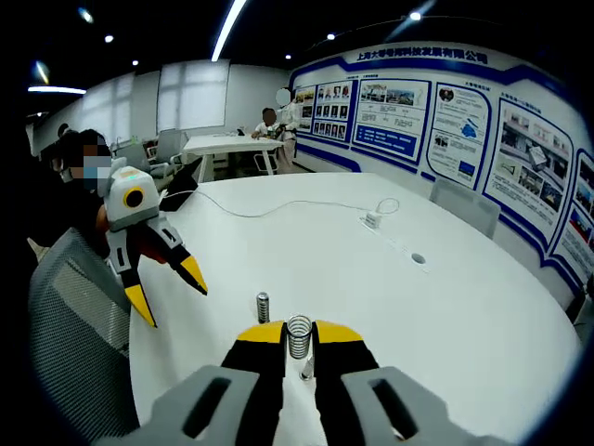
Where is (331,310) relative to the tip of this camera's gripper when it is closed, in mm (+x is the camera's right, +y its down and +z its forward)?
(44, 63, 155)

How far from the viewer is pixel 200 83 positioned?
3014mm

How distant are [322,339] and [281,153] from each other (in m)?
2.827

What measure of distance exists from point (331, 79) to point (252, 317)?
3779 mm

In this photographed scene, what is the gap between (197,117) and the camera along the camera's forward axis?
3.418 m

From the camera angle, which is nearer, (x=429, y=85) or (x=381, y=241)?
(x=381, y=241)

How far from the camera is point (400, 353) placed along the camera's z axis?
21.2 centimetres

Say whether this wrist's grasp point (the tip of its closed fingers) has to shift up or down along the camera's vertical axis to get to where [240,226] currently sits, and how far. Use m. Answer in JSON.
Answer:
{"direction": "up", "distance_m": 0.070}

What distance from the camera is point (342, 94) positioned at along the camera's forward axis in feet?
8.616

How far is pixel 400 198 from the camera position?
80.5 centimetres

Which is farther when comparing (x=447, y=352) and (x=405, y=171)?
(x=405, y=171)

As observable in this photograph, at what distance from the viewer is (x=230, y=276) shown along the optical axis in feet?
1.053

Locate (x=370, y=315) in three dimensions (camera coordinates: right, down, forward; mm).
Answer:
(112, 136, 276)

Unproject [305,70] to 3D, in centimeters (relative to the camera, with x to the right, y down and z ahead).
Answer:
(12.1, -350.0, 325.4)

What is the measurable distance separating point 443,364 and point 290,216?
0.488m

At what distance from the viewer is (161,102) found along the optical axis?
279.6cm

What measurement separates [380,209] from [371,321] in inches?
18.86

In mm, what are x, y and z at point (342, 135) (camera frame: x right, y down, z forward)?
(683, -1546, 2899)

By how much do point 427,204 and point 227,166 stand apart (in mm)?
3574

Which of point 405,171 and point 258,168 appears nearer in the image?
point 405,171

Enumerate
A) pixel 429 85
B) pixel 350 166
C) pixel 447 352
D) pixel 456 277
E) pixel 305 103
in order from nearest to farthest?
1. pixel 447 352
2. pixel 456 277
3. pixel 429 85
4. pixel 350 166
5. pixel 305 103

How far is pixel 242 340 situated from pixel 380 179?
3.754 ft

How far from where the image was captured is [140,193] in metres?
0.165

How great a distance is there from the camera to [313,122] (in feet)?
11.421

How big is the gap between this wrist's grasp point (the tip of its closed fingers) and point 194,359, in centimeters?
18.0

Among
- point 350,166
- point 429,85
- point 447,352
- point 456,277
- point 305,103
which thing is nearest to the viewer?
point 447,352

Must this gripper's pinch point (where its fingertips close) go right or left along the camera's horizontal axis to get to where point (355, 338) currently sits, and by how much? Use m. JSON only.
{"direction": "right", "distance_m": 0.022}
